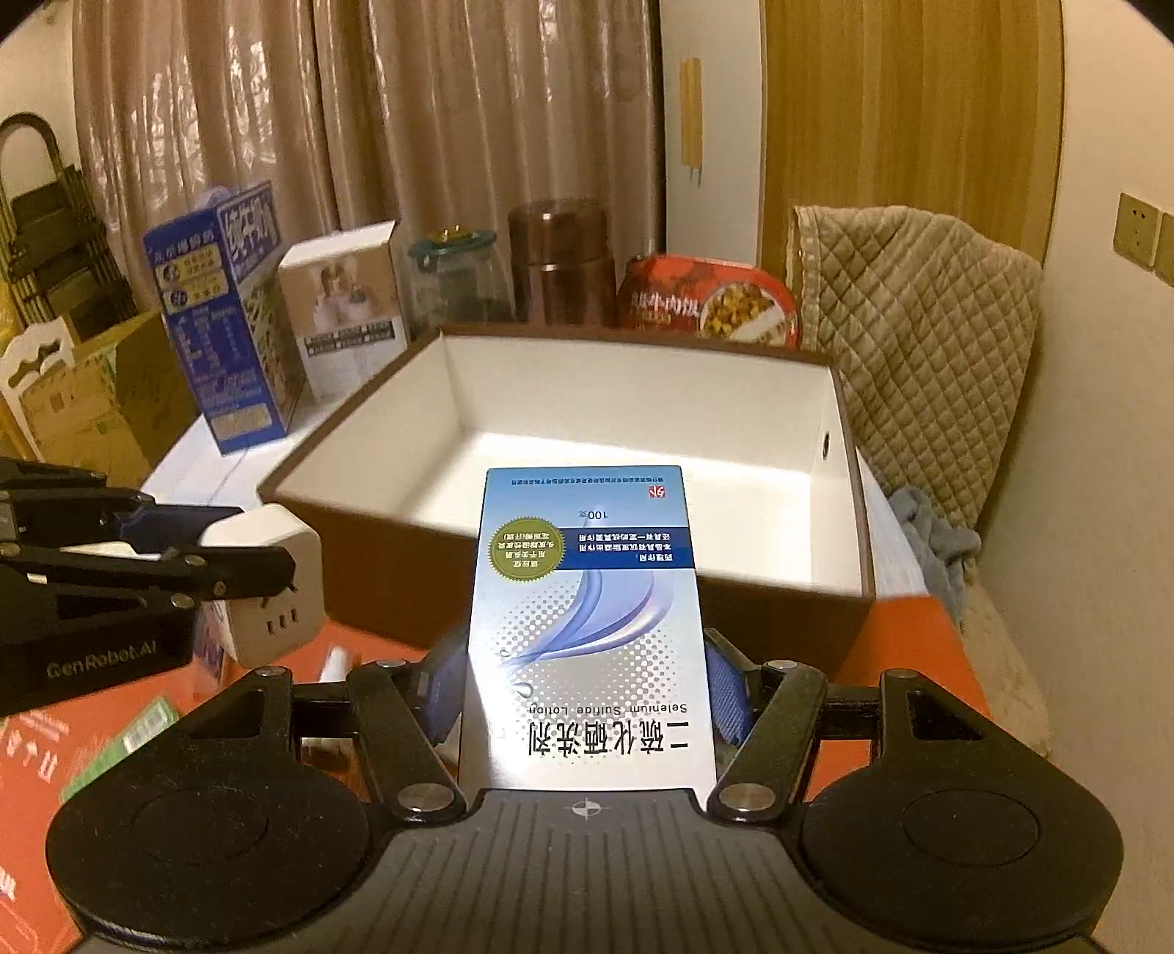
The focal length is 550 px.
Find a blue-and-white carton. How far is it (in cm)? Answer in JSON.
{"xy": [585, 690], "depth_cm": 11.9}
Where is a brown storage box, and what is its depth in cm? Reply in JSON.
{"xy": [389, 478], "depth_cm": 43.0}
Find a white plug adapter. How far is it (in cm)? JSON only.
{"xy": [254, 630], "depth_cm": 16.0}
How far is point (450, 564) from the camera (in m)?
0.27
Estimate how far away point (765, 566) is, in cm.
38.1
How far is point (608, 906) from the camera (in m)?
0.04
